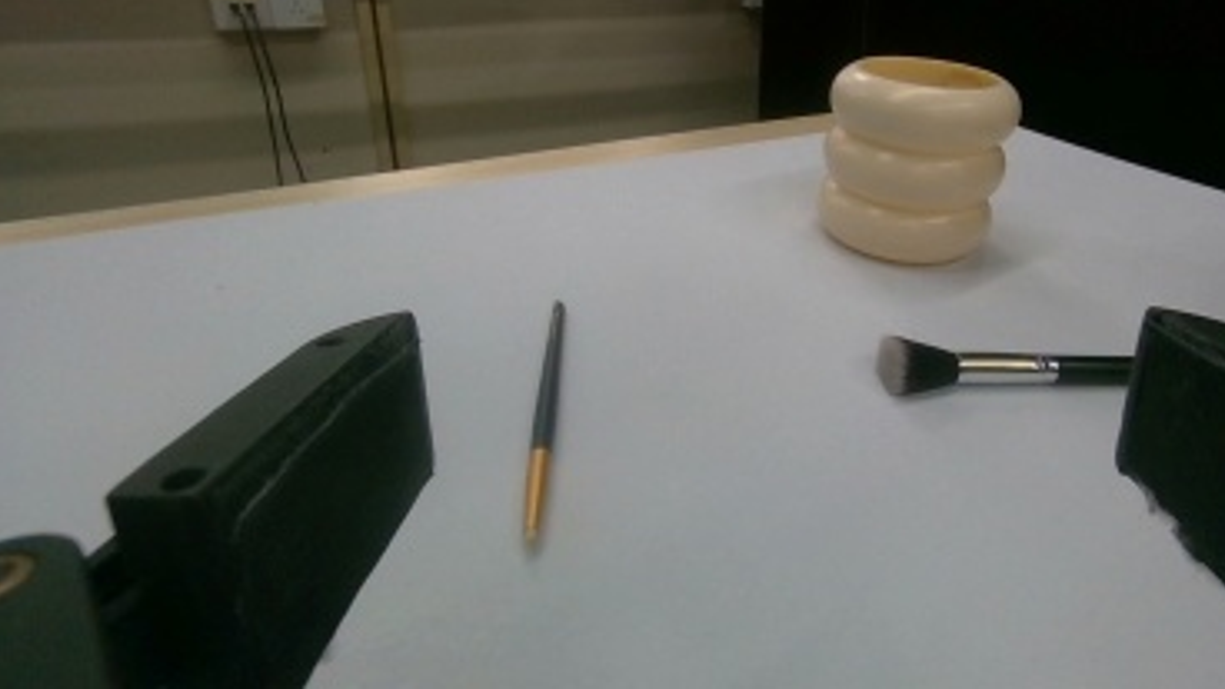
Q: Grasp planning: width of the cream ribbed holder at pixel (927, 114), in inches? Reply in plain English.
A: The cream ribbed holder at pixel (927, 114) has a width of 3.8 inches.
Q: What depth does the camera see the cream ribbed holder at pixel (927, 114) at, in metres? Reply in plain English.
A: Measured from the camera, the cream ribbed holder at pixel (927, 114) is 0.361 metres away.
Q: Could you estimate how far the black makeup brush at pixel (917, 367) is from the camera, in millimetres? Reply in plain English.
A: Seen from the camera, the black makeup brush at pixel (917, 367) lies at a depth of 293 millimetres.
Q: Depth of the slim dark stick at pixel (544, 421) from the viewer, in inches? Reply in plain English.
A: The distance from the camera to the slim dark stick at pixel (544, 421) is 10.2 inches.
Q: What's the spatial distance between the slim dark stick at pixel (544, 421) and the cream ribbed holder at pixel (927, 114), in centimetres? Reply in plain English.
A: Taking depth into account, the slim dark stick at pixel (544, 421) and the cream ribbed holder at pixel (927, 114) are 24.0 centimetres apart.
